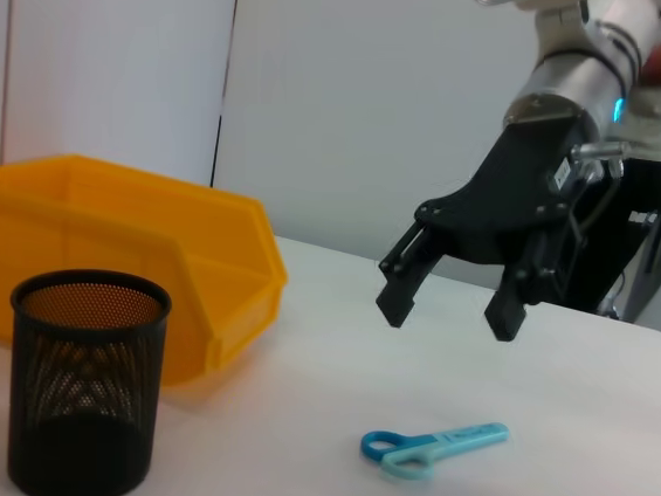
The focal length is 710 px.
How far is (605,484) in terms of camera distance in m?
0.494

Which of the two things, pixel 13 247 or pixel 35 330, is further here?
pixel 13 247

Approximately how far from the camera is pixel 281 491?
421 mm

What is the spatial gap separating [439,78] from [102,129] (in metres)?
0.404

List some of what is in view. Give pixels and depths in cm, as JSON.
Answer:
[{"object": "pen holder", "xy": [89, 399], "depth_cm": 36.4}, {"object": "scissors", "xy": [431, 447], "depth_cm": 48.0}]

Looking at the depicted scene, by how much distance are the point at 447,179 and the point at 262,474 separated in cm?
54.0

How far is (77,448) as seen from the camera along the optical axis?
1.215 ft

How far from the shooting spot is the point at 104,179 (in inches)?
23.87

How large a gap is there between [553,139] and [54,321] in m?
0.305

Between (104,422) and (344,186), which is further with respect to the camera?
(344,186)

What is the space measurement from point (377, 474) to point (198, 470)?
0.369 ft

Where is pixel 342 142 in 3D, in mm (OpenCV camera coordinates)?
(15, -136, 908)

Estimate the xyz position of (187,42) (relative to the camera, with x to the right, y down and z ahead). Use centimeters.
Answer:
(-16.0, -23.0, 79.4)

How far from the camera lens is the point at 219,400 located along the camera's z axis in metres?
0.506

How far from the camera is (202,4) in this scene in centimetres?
80.4

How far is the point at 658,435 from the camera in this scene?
577mm

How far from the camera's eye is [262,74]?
90.8 centimetres

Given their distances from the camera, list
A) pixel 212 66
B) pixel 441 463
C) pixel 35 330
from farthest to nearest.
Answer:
pixel 212 66 → pixel 441 463 → pixel 35 330
